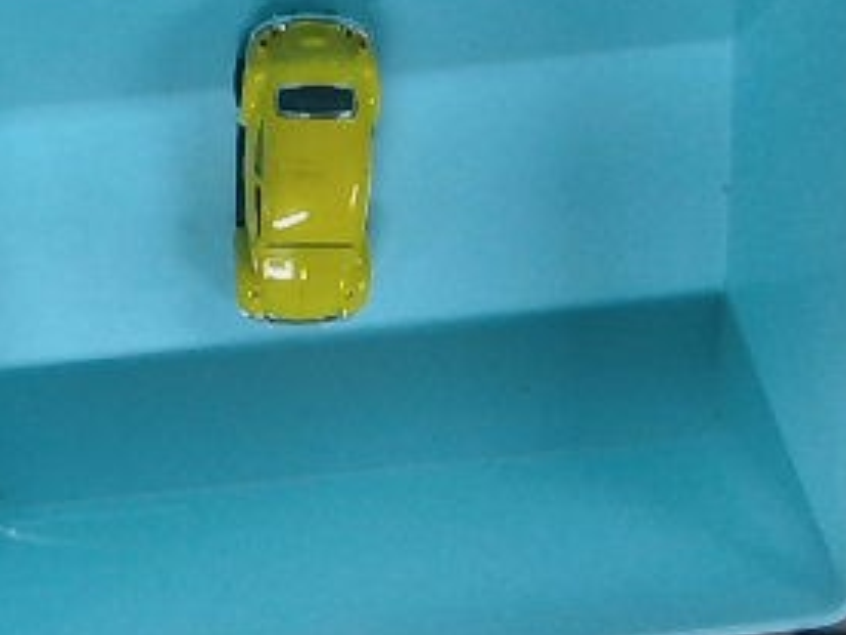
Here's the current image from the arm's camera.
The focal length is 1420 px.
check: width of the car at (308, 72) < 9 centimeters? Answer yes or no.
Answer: yes
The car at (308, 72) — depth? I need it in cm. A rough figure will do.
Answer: The car at (308, 72) sits about 46 centimeters away.
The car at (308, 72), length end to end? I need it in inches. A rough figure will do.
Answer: around 4 inches
